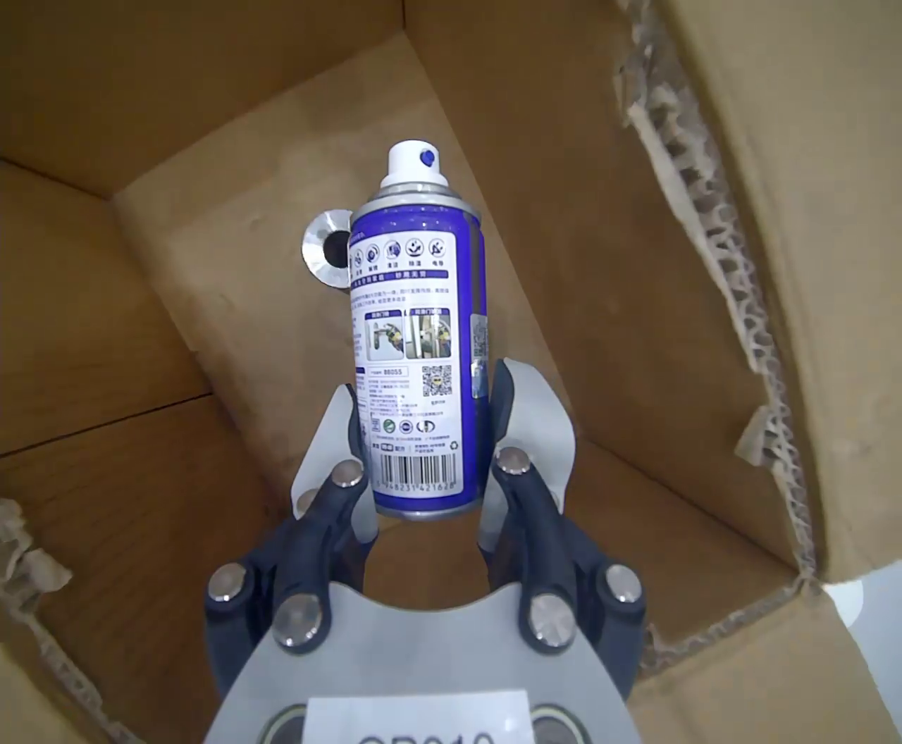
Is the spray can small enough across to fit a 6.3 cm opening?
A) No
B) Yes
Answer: B) Yes
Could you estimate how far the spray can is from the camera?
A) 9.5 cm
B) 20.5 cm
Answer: A) 9.5 cm
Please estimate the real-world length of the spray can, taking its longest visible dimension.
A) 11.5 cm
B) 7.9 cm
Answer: A) 11.5 cm
